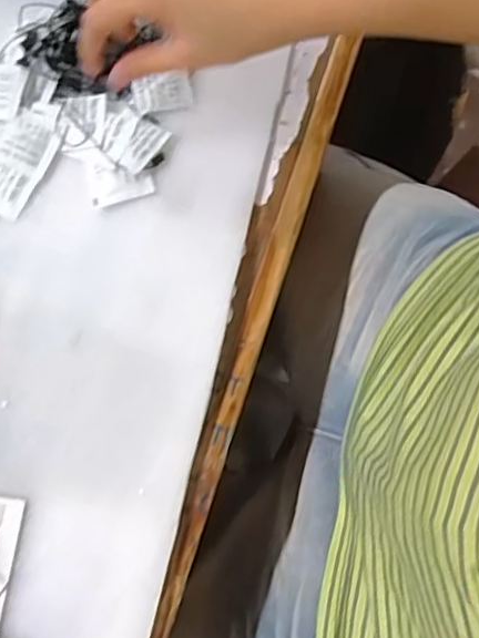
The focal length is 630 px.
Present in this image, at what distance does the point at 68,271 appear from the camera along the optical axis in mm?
416

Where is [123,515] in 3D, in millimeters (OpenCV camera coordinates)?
(-68, 113, 391)

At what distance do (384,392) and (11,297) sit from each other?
9.96 inches

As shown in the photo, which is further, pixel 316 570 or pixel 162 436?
pixel 316 570

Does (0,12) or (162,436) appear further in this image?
(0,12)

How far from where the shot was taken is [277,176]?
16.87 inches

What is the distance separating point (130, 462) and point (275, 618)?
0.503ft

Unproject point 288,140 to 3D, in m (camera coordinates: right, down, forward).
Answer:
(0.035, -0.128, 0.434)

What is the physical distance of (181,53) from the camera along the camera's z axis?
0.351 meters

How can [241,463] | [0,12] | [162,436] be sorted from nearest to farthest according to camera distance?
[162,436] → [0,12] → [241,463]

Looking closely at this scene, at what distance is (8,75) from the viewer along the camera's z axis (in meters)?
0.426

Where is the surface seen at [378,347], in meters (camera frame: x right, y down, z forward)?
(0.098, 0.018, 0.450)

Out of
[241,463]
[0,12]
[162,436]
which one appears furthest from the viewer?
[241,463]

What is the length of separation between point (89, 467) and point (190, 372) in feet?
0.268

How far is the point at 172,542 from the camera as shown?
0.389 m

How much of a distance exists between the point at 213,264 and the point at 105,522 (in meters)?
0.168

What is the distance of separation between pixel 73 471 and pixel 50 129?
225mm

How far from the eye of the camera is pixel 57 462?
39.8cm

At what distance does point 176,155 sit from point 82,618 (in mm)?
286

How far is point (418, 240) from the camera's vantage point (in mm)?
468

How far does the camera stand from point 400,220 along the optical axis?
0.480m

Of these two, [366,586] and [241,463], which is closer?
[366,586]

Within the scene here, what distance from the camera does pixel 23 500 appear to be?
0.393 meters
